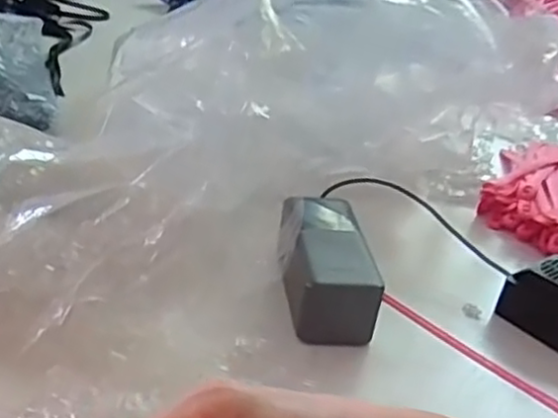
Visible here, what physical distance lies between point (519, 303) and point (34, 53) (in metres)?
0.70

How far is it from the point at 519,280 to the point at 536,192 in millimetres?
205

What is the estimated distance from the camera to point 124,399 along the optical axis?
1.300ft

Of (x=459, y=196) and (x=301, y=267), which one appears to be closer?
(x=301, y=267)

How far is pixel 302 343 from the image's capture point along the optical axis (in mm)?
482

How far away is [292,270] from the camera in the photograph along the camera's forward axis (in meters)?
0.50

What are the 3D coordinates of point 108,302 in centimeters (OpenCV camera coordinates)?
(-11.4, 6.3, 45.4)

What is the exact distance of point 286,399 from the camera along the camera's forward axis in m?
0.25

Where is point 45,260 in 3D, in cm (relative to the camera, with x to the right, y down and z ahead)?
(-16.5, 3.6, 47.8)

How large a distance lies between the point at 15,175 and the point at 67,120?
0.711ft

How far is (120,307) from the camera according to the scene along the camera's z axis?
0.45m

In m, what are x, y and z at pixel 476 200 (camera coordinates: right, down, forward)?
(0.193, -0.006, 0.723)

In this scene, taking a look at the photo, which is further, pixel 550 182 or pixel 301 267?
pixel 550 182

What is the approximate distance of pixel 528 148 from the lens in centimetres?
82.8

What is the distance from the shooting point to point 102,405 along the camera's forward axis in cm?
38.8

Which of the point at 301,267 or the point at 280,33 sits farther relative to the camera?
the point at 280,33

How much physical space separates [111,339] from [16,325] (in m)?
0.06

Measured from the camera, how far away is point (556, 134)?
0.91 m

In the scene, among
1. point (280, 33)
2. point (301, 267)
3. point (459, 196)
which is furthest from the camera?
point (459, 196)

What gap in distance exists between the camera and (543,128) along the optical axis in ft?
2.96

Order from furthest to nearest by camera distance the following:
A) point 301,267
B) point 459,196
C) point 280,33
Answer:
point 459,196 → point 280,33 → point 301,267

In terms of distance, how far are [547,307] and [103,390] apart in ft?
1.06

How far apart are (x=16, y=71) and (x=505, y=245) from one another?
0.56 meters
